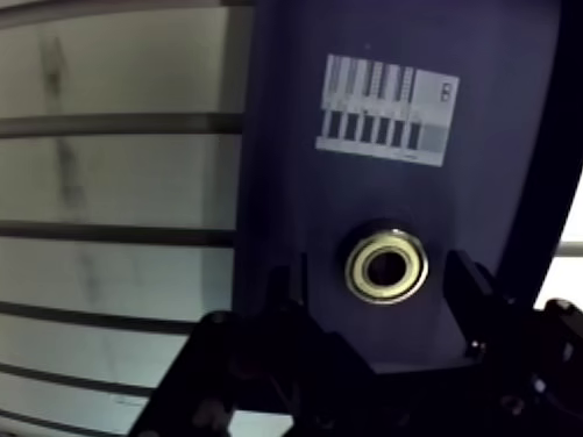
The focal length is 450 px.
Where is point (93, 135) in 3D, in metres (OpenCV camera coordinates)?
(-0.082, -0.034, 0.170)

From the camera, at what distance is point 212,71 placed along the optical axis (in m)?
0.159

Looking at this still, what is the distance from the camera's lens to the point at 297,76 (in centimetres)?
15.5

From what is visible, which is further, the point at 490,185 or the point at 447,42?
the point at 490,185

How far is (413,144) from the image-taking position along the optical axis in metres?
0.165

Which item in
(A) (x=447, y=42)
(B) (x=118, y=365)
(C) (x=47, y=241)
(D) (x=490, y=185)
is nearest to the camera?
(A) (x=447, y=42)

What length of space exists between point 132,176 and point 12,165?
0.062 meters

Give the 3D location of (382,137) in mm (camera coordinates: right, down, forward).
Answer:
(34, -30, 164)

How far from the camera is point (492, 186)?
0.560ft

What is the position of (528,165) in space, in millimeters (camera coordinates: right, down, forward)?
(98, -22, 166)

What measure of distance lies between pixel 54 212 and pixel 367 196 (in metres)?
0.138

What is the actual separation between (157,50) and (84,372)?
0.180m

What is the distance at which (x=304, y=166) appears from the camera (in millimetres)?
169

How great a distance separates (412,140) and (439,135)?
0.036ft

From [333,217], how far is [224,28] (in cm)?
8.5

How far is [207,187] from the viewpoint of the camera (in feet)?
0.587

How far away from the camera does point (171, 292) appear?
0.658ft

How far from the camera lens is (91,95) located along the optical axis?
162 mm

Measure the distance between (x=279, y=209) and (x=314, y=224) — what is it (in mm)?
15

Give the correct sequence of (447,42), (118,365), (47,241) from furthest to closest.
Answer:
(118,365) → (47,241) → (447,42)

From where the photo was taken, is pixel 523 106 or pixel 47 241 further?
pixel 47 241

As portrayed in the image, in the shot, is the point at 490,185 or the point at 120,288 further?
the point at 120,288

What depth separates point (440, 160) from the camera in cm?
16.7
